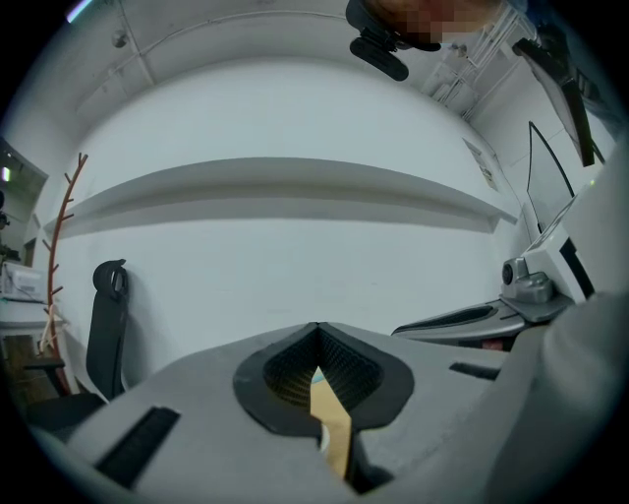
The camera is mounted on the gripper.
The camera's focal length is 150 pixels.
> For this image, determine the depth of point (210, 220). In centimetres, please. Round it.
54 cm
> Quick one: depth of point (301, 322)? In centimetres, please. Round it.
51 cm
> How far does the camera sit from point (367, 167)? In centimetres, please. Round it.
53 cm
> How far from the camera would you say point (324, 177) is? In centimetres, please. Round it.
59 cm
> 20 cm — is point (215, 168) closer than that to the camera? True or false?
false
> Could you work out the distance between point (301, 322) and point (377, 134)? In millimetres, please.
916 mm
